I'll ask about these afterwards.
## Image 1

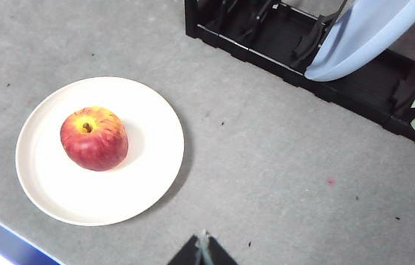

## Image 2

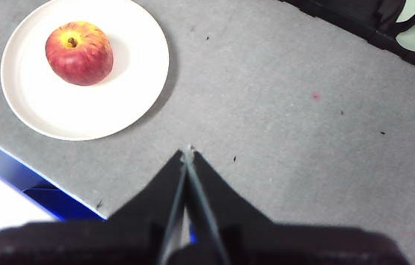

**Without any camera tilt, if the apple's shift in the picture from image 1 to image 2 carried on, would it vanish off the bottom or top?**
Top

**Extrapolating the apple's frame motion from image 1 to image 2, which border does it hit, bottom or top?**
Top

